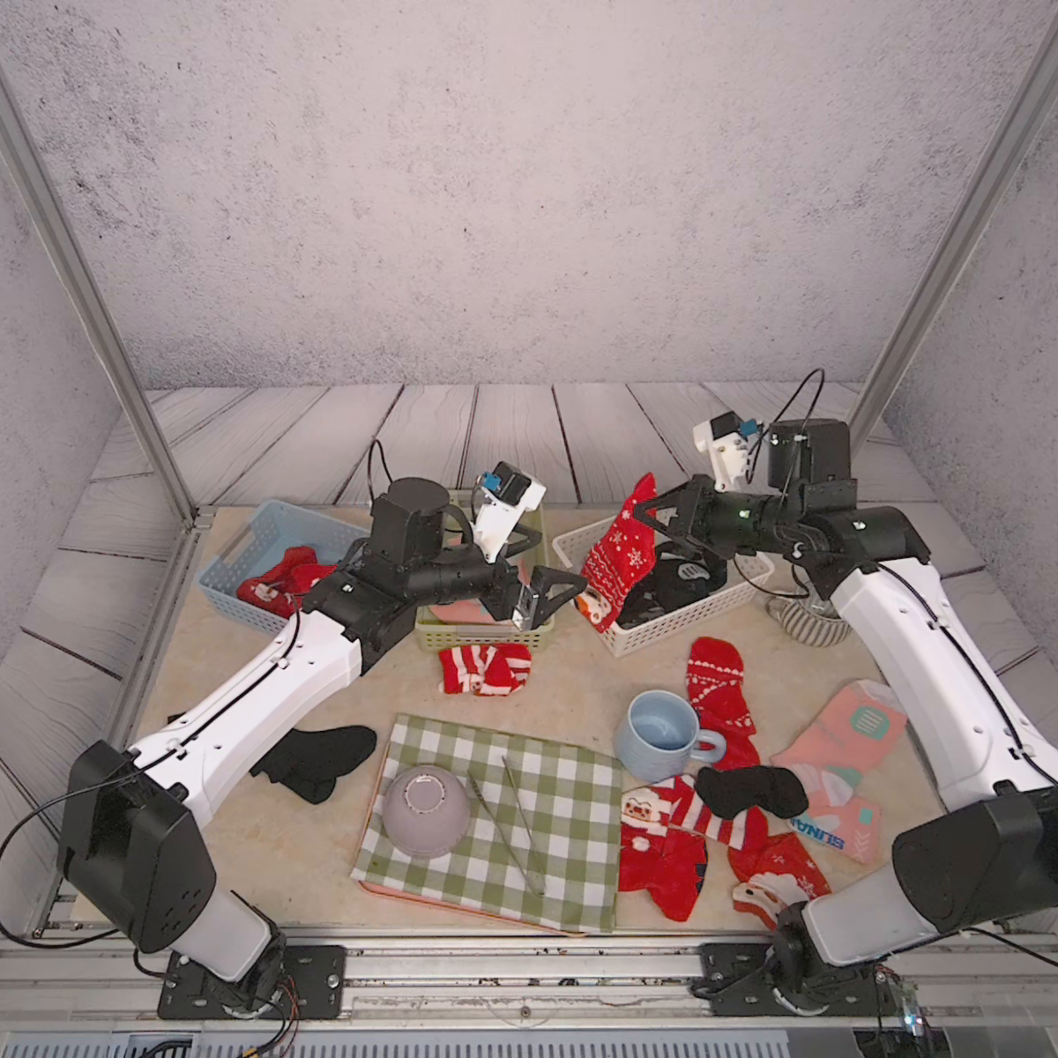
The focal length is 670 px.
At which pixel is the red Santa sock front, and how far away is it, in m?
(769, 868), 0.806 m
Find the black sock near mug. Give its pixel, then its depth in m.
(781, 790), 0.858 m
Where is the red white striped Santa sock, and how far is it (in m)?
(728, 792), 0.876 m
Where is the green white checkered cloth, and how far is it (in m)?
(542, 838), 0.850 m
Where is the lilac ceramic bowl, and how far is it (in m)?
(427, 807), 0.810 m
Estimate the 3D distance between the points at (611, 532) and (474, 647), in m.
0.307
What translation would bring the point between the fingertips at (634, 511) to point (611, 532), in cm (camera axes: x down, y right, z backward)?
2.3, -1.8, -3.6
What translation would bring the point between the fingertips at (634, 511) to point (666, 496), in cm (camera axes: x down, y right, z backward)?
-1.4, 2.5, 3.9
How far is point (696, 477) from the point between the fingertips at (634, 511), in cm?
10.7
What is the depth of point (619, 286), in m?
0.962
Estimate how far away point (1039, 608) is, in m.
0.794
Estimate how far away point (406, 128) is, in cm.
80.7
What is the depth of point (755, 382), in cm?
108.0
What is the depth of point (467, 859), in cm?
83.0
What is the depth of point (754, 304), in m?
0.980
